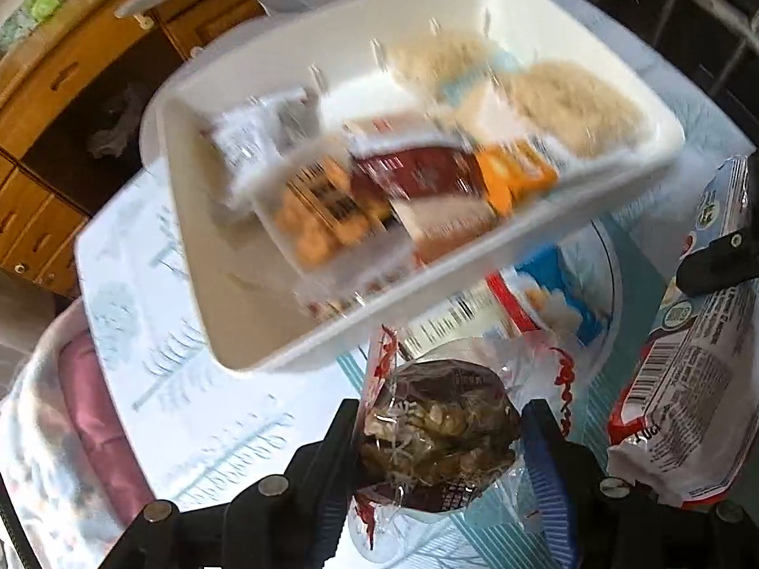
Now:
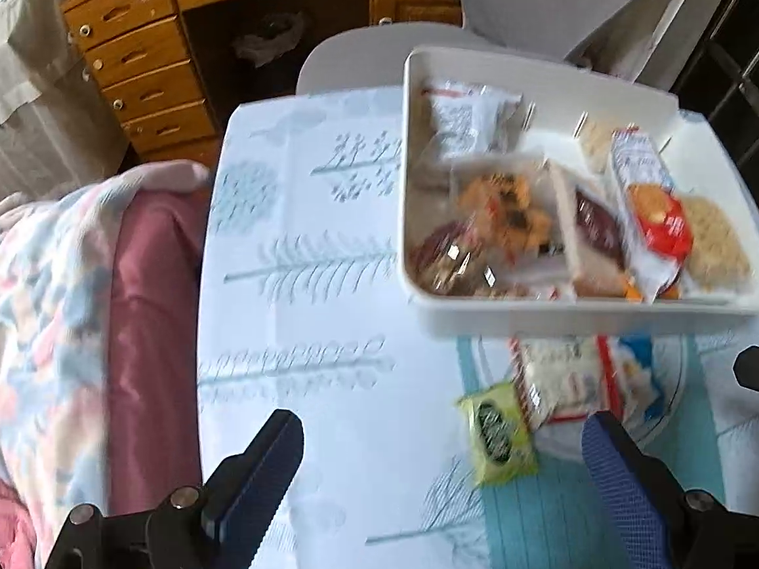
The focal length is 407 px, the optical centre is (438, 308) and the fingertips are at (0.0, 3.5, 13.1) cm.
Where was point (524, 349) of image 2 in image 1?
[406, 338]
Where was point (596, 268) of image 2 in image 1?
[441, 214]
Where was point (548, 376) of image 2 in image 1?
[444, 353]
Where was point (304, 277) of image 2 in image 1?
[186, 373]
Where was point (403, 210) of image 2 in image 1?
[194, 293]
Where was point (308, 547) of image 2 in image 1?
out of view
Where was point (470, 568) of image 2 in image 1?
out of view
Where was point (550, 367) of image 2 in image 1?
[442, 342]
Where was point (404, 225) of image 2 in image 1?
[201, 308]
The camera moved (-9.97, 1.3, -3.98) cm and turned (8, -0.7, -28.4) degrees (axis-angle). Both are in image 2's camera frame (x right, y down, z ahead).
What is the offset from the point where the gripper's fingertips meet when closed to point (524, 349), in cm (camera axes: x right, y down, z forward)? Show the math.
Match in image 1: (406, 338)
Lens distortion: small
Without the rotation = (406, 338) rotated by (-8, 0.7, 28.4) degrees = (386, 376)
Shift in x = 386 − 524 = -138 px
Pixels from centre = 386 − 438 = -52 px
Depth = (focal length × move right − pixels from centre × move ahead) ÷ shift = (407 × (-9.97) − (-52) × (-3.98)) ÷ (-138) = (-4057.79 − 206.96) ÷ (-138) = -4264.75 ÷ (-138) = 30.9 cm
Right of the camera = (x − centre x) × depth ÷ focal length = (524 − 438) × 30.9 ÷ 407 = 6.5 cm
Down from the camera = (y − centre y) × depth ÷ focal length = (349 − 308) × 30.9 ÷ 407 = 3.1 cm
Offset = (right, down, depth) − fingertips = (6.5, 3.1, 30.9) − (0.0, 3.5, 13.1) = (6.5, -0.4, 17.8) cm
If I closed now, would that point be between the fingertips? no
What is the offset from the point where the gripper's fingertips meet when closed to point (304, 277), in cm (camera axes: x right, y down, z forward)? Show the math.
Match in image 1: (186, 373)
Lens distortion: too large to triangulate
Estimated depth ≈ 31.8 cm
Right of the camera ≈ -11.0 cm
Down from the camera ≈ -2.5 cm
Offset = (right, down, depth) − fingertips = (-11.0, -2.5, 31.8) − (0.0, 3.5, 13.1) = (-11.0, -6.0, 18.7) cm
If I closed now, would that point be between the fingertips? no
